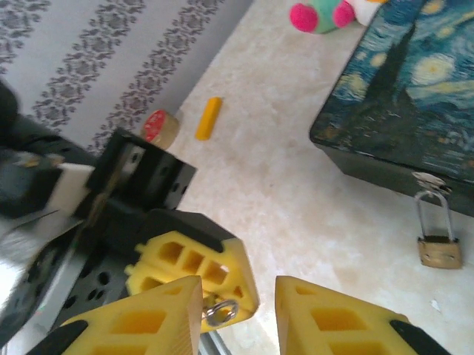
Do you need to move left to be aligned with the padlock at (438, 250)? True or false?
False.
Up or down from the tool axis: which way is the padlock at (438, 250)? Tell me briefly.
Move down.
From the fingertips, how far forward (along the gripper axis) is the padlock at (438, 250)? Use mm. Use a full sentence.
The forward distance from the fingertips along the approach axis to the padlock at (438, 250) is 125 millimetres.
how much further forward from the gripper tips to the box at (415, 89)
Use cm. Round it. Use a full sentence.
The approach-axis offset between the TCP and the box at (415, 89) is 19 centimetres.
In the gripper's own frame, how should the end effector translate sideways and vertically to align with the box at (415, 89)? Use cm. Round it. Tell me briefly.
It's 15 centimetres to the right and 4 centimetres up.
